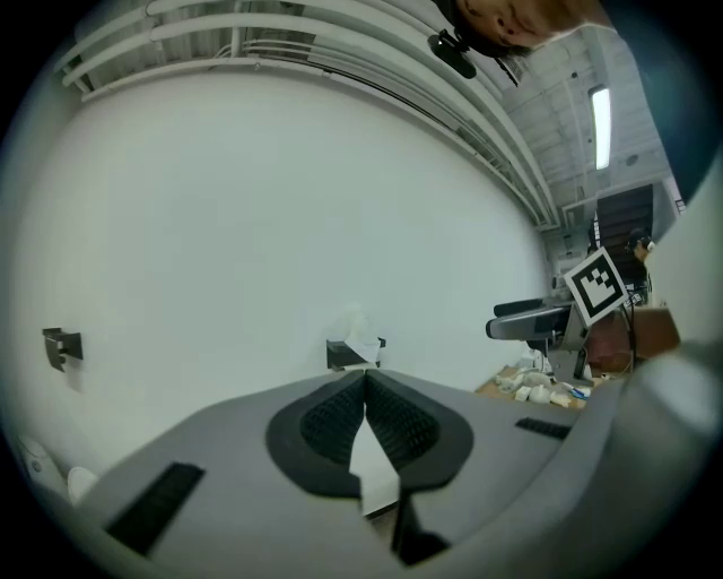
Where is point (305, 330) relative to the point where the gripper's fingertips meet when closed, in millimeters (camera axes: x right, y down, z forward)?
(-179, 72, 380)

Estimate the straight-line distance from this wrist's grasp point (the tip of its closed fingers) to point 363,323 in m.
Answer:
0.451

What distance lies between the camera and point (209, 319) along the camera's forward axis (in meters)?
0.375

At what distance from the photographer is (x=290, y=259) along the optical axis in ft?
1.611

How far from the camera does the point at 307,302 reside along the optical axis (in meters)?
0.502

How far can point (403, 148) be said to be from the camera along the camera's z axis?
77.4 cm

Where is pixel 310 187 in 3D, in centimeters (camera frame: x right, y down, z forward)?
(-18.6, -36.1, 53.8)

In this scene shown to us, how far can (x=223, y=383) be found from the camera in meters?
0.367

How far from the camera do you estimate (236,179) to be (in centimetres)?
43.1

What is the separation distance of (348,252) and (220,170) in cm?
54.0

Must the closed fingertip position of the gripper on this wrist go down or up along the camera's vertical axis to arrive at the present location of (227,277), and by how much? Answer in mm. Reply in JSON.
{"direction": "up", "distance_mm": 85}

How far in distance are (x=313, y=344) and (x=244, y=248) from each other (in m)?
0.354

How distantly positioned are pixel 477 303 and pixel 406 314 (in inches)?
21.91

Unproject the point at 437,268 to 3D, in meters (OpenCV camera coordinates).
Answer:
(0.354, -0.096, 0.762)

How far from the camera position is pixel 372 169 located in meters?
0.663

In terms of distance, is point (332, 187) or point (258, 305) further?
point (332, 187)

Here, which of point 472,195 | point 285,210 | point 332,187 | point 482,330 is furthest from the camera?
point 472,195

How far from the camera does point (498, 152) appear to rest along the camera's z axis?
1039 mm

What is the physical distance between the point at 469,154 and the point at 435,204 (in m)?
1.043

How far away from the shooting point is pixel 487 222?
1.083m

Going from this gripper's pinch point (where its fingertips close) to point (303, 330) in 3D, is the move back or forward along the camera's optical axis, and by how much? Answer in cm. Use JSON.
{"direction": "forward", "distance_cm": 37.7}

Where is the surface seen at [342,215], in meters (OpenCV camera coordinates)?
(-0.071, -0.263, 0.580)

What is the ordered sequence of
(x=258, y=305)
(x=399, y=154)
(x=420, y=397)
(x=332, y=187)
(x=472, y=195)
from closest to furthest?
1. (x=420, y=397)
2. (x=258, y=305)
3. (x=332, y=187)
4. (x=399, y=154)
5. (x=472, y=195)

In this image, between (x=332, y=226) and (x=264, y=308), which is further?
(x=332, y=226)

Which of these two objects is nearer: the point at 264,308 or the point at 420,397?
the point at 420,397

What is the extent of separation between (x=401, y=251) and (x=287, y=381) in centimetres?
61.8

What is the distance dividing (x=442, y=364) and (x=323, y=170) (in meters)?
0.977
